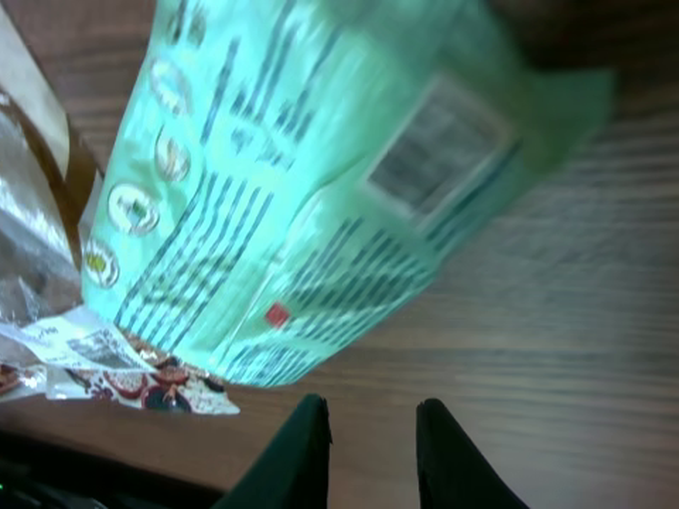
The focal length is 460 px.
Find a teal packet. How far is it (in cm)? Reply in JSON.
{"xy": [341, 126], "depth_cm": 7.9}
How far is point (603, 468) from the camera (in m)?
0.161
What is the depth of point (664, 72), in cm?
8.0
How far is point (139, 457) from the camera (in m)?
0.327
